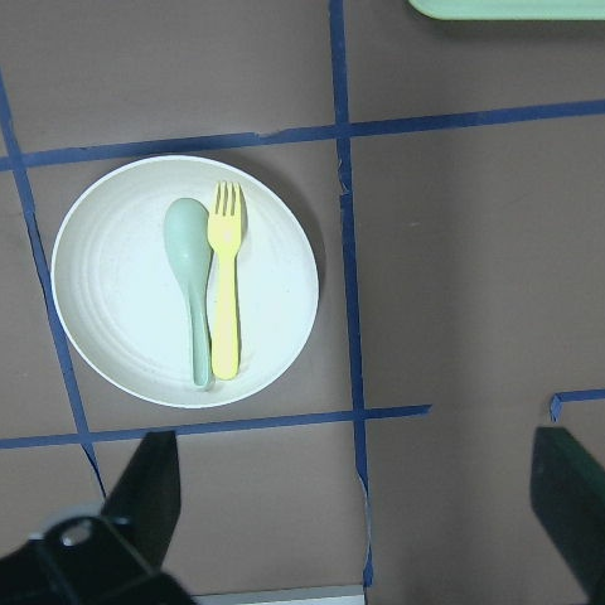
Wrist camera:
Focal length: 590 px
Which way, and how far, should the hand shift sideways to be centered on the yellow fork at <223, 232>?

left: 0.082 metres

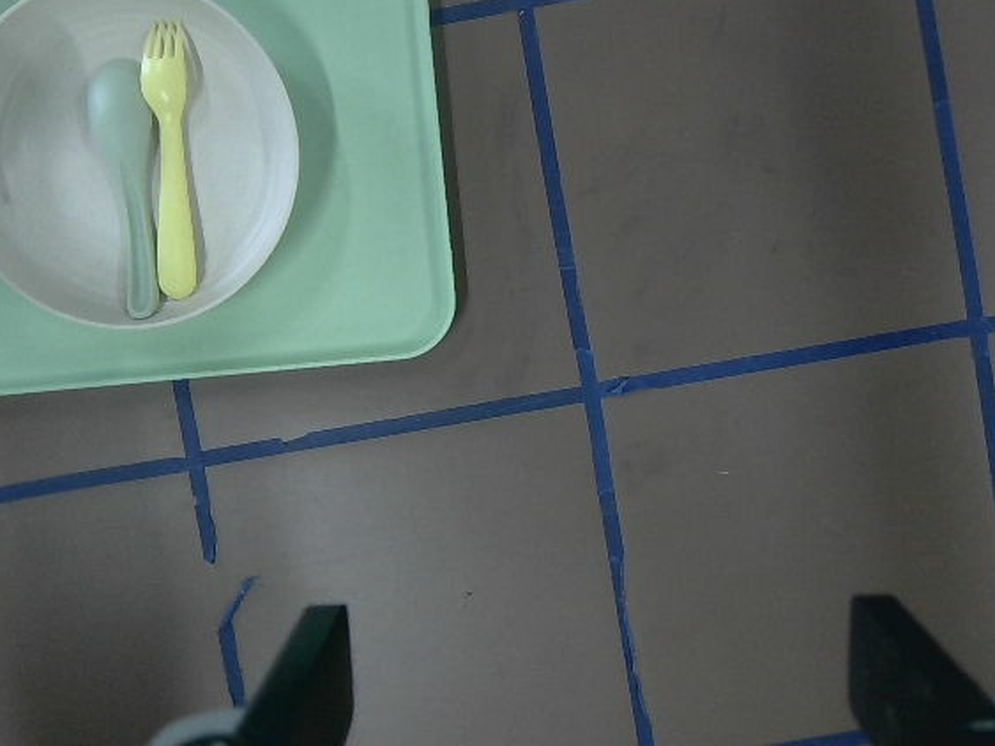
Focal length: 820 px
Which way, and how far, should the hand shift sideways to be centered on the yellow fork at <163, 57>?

left: 0.231 metres

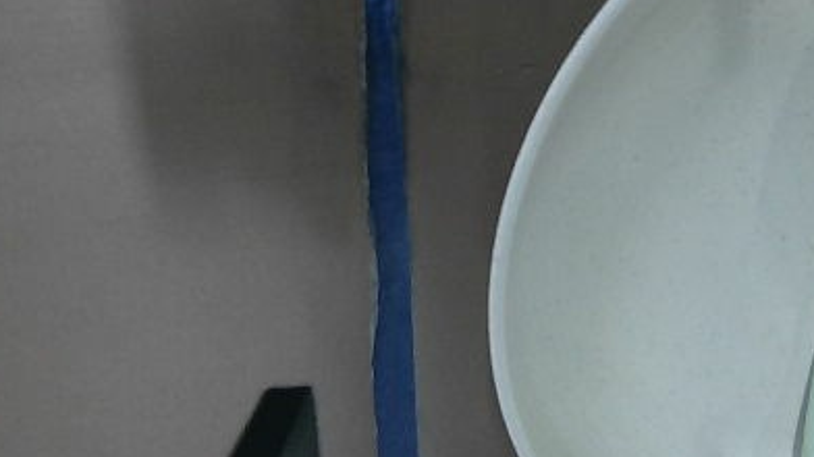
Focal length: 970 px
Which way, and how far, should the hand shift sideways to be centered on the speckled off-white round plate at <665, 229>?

right: 0.022 metres

